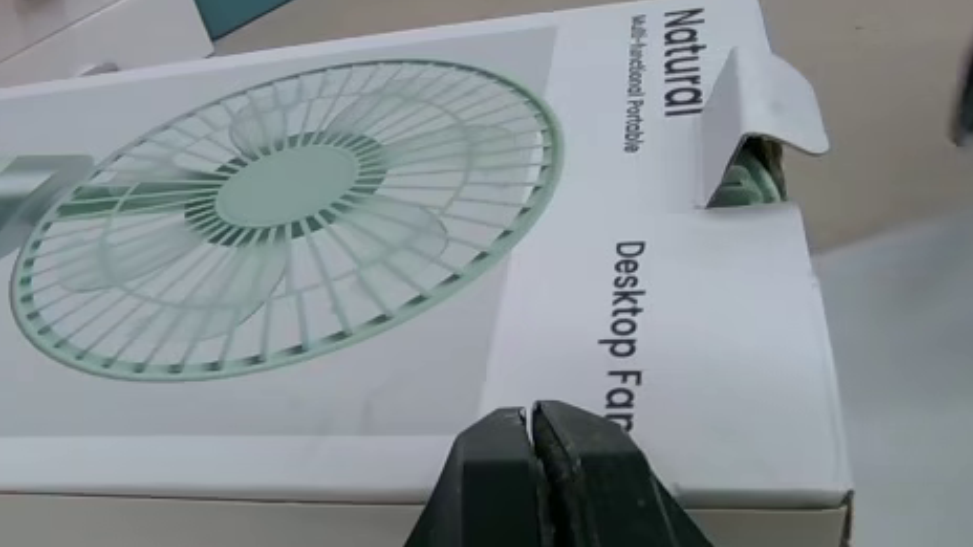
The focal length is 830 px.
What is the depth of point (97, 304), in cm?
13.9
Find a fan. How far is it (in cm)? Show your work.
Position in the image: (311, 208)
Endpoints: (15, 311), (557, 131)
Size in pixels = sqrt((557 - 15)^2 + (311 - 131)^2) = 571 px
Actual size ≈ 10.0 cm
Depth = focal length * actual size / size in pixels = 830 * 10.0 / 571 = 14.5 cm
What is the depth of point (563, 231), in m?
0.133
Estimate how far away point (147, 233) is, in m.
0.153
